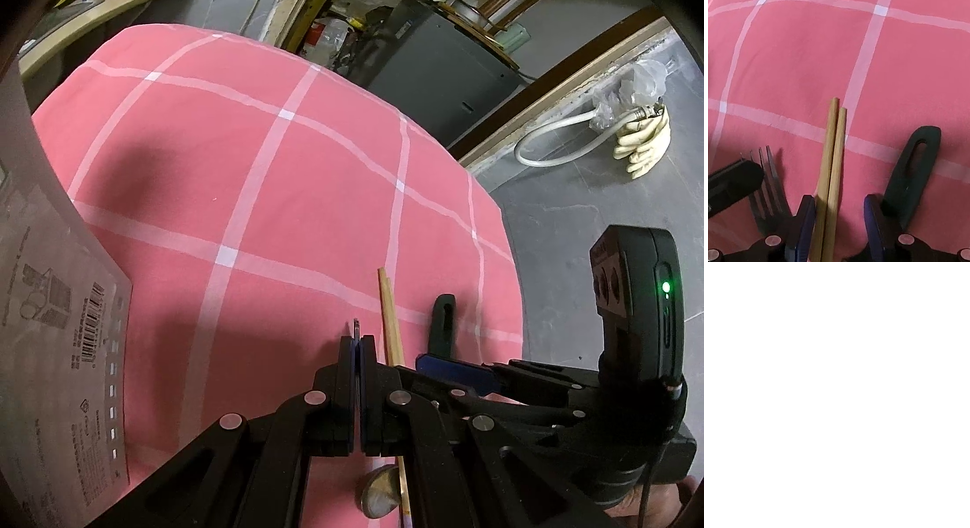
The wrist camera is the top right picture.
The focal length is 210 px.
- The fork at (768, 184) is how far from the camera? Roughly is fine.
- 5 in
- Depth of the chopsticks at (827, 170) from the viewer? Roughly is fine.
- 4 in
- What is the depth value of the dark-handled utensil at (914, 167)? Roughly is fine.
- 4 in
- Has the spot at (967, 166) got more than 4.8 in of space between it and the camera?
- no
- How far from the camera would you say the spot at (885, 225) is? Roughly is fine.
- 3 in
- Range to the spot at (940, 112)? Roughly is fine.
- 4 in
